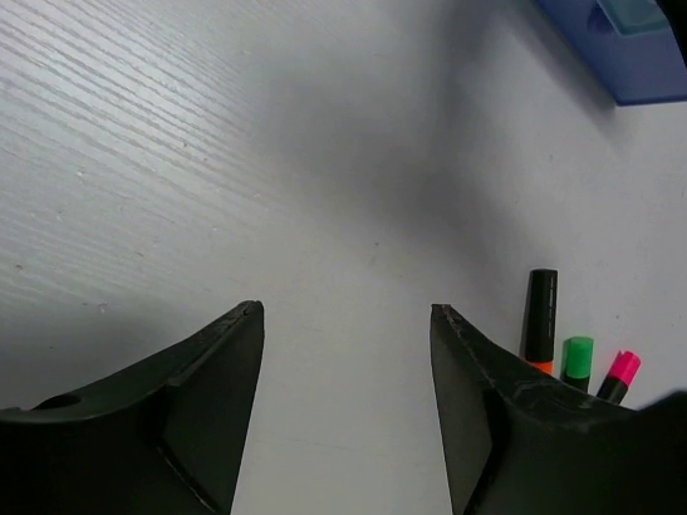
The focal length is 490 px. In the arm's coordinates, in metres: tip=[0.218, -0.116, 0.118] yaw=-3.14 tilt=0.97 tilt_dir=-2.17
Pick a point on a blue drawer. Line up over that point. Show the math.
Blue drawer: at (585, 28)
Going straight down, the gripper lands at: (207, 269)
Error right in the image ≈ 0.266 m
Error up in the image ≈ 0.154 m
Image right, in the arm's axes = (cos(yaw), sin(yaw)) = (cos(-3.14), sin(-3.14)) = (-1.000, -0.002)
Image up, in the arm's axes = (-sin(yaw), cos(yaw)) = (0.002, -1.000)
Move = error right × image right + error up × image up = 0.266 × (-1.000, -0.002) + 0.154 × (0.002, -1.000) = (-0.266, -0.155) m
Target = tip + move = (0.218, -0.116) + (-0.266, -0.155) = (-0.048, -0.271) m
Length of the move = √((-0.266)² + (-0.155)²) = 0.308 m
Lined up before moving (within 0.02 m)? 0.308 ≥ 0.02, so no
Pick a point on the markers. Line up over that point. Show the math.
Markers: at (541, 323)
Going straight down, the gripper lands at: (207, 269)
Error right in the image ≈ 0.258 m
Error up in the image ≈ -0.064 m
Image right, in the arm's axes = (cos(yaw), sin(yaw)) = (cos(-3.14), sin(-3.14)) = (-1.000, -0.002)
Image up, in the arm's axes = (-sin(yaw), cos(yaw)) = (0.002, -1.000)
Move = error right × image right + error up × image up = 0.258 × (-1.000, -0.002) + (-0.064) × (0.002, -1.000) = (-0.258, 0.063) m
Target = tip + move = (0.218, -0.116) + (-0.258, 0.063) = (-0.040, -0.053) m
Length of the move = √((-0.258)² + 0.063²) = 0.266 m
Lined up before moving (within 0.02 m)? 0.266 ≥ 0.02, so no
